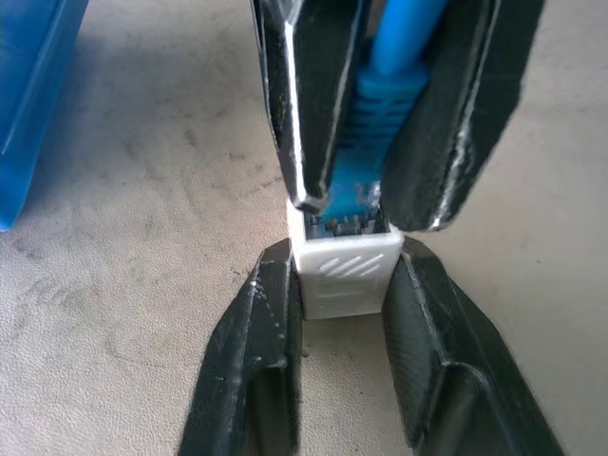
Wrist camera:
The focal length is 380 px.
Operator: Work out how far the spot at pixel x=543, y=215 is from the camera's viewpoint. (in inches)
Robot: The camera is separated from the spot at pixel x=543, y=215 by 4 inches.
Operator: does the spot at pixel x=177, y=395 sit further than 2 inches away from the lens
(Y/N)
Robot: Y.
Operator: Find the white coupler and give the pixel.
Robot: x=342, y=272
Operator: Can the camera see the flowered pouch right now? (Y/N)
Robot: N.
